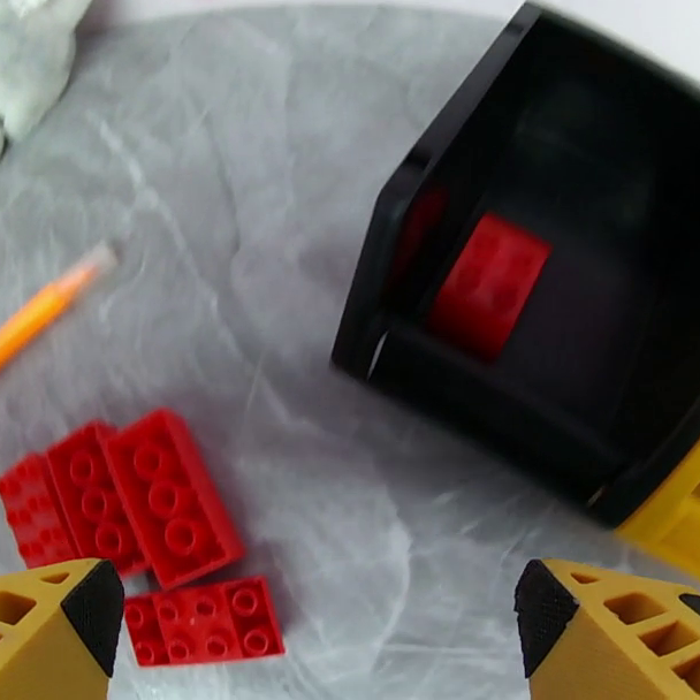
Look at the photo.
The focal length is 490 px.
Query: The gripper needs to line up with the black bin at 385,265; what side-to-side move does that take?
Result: 1.9 cm to the right.
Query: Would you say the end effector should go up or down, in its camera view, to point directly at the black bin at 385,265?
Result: Up.
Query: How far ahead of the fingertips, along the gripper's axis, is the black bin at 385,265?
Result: 8.0 cm.
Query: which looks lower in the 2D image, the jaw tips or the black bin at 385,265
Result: The jaw tips.
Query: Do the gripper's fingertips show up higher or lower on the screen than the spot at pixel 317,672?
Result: Higher.
